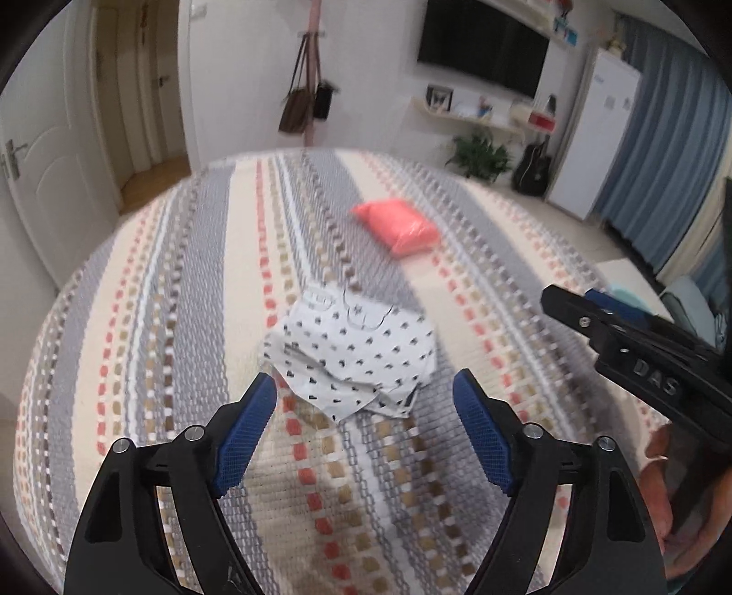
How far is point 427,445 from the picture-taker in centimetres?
12.7

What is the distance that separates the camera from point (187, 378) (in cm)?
13.1

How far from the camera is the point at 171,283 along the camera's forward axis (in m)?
0.17

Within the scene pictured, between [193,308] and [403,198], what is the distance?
207 mm

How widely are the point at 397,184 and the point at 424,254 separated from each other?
10.4 centimetres

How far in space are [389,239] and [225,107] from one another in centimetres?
162.1

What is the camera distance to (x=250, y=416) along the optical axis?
3.27 inches

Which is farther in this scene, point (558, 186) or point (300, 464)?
point (558, 186)

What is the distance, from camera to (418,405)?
0.14 m

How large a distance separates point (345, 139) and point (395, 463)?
181.6cm

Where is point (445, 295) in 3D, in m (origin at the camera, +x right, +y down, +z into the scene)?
(0.056, -0.005, 0.191)

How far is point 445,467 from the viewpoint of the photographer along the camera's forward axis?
12.0 centimetres

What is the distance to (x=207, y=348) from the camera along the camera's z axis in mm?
144

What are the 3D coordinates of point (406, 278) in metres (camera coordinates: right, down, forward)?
(0.029, -0.018, 0.197)

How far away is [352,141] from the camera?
5.179 feet

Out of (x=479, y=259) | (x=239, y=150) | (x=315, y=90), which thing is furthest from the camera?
(x=239, y=150)

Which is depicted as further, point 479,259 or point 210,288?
point 479,259

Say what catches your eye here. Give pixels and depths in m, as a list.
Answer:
- puffy coral-pink plastic bag (397, 224): 0.203 m
